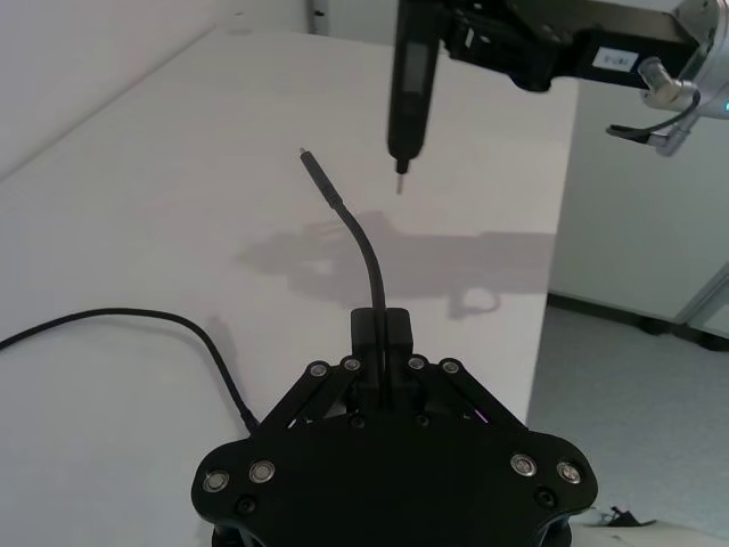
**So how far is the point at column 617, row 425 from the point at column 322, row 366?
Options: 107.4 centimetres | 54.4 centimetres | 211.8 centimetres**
107.4 centimetres

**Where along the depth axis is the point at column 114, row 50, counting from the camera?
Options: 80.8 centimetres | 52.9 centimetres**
52.9 centimetres

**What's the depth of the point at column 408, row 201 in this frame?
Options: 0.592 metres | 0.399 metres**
0.399 metres

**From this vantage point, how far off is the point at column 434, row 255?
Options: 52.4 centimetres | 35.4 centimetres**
35.4 centimetres

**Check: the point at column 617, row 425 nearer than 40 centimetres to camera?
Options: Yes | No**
No

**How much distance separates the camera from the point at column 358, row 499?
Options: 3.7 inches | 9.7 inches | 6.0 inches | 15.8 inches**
3.7 inches

